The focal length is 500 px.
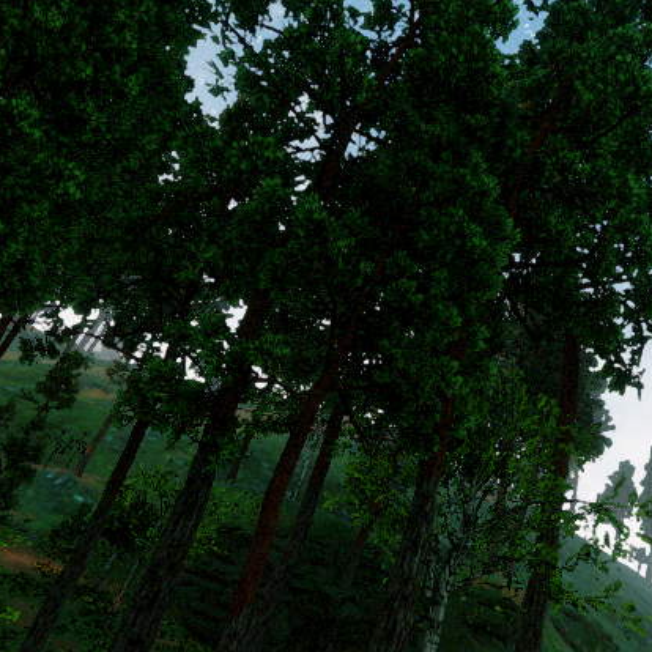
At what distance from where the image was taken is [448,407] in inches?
732

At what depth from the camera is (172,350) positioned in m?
19.5

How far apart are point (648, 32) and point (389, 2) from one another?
38.2 ft

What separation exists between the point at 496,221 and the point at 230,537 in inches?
1099

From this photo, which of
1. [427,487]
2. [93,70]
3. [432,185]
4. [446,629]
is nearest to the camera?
[93,70]

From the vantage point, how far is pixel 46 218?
1327 cm

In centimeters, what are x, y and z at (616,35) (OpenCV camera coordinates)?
(1368, -1369, 2141)

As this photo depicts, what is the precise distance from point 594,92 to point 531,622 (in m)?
26.7

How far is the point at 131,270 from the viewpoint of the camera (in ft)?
63.1

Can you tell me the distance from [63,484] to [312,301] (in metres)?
33.6

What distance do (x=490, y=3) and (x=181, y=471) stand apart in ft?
171

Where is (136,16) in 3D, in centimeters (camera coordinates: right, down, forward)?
(-499, -824, 1296)

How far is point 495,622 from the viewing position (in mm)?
39843

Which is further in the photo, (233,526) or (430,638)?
(233,526)

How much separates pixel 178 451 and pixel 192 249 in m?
50.0

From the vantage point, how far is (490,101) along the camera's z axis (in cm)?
1801

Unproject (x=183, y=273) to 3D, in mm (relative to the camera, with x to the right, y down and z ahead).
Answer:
(-3882, -1550, 14201)

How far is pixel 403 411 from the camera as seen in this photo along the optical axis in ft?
54.3

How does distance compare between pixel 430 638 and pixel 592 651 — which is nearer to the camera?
pixel 430 638

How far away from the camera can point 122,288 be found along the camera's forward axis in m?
20.3

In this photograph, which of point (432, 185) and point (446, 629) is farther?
point (446, 629)

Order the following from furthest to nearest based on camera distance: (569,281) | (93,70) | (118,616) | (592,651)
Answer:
(592,651) → (118,616) → (569,281) → (93,70)

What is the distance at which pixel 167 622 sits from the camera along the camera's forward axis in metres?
30.8
